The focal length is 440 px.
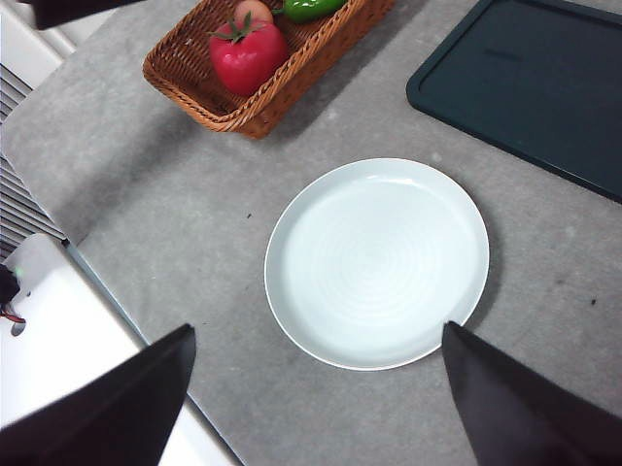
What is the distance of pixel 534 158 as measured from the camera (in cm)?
35.7

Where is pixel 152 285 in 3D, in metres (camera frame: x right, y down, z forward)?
(-0.168, 0.055, 0.443)

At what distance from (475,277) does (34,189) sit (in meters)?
0.559

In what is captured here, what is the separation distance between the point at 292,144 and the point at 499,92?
205 mm

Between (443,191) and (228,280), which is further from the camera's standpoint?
(228,280)

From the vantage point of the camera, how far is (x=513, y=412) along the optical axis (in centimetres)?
8.5

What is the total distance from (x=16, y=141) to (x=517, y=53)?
67.5cm

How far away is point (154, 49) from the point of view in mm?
507

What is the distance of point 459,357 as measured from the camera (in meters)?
0.108

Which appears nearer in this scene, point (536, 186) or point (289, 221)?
point (536, 186)

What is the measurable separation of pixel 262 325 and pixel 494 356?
30.2 cm

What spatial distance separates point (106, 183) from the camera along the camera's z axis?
53.5 cm

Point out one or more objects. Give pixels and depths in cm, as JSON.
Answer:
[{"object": "table", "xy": [166, 204], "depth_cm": 48.7}]

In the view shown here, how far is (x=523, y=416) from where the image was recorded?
8.2 cm

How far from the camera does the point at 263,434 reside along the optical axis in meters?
0.342

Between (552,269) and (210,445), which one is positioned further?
(210,445)

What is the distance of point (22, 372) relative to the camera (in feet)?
1.491

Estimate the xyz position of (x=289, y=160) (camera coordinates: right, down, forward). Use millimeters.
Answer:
(-31, -74, 454)
